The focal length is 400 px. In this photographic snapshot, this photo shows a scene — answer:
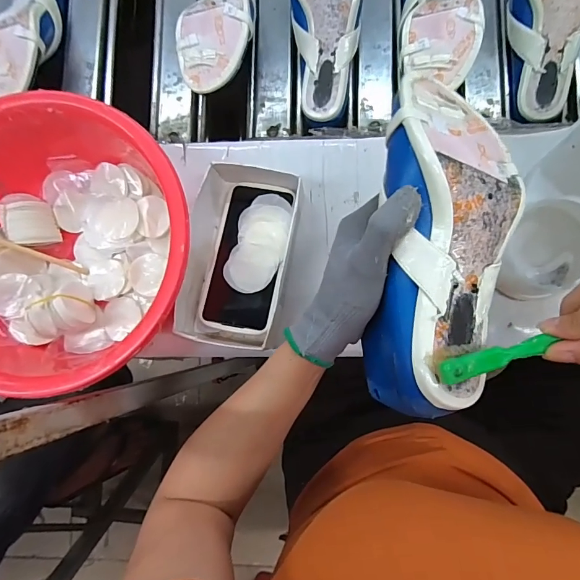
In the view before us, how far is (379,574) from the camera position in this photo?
0.210 metres

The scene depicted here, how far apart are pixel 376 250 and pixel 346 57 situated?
34.7 centimetres

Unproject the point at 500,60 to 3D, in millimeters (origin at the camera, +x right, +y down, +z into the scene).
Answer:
(267, -290, 484)

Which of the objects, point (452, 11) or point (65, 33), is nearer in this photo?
point (452, 11)

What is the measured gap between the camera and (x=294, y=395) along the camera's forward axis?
310mm

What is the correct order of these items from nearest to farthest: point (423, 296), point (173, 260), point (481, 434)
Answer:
point (423, 296) < point (173, 260) < point (481, 434)

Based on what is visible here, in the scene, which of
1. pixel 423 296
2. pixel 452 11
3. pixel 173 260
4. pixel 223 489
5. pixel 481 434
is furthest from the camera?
pixel 481 434

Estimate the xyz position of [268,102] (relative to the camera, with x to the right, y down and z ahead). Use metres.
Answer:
(-0.025, -0.243, 0.519)

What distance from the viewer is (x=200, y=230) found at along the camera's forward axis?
442mm

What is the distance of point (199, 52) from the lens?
477mm

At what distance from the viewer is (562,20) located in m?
0.428

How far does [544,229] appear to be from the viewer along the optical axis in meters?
0.408

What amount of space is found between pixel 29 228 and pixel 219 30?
0.312 m

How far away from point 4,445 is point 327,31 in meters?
0.521

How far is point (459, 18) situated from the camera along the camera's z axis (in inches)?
16.91

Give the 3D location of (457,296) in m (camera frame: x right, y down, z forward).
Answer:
(0.105, 0.004, 0.240)

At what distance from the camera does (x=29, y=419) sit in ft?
1.099

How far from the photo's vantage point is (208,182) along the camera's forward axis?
1.440 feet

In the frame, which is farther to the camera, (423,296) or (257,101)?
(257,101)

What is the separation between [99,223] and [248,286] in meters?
0.196

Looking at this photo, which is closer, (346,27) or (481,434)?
(346,27)

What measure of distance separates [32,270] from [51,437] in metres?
0.202
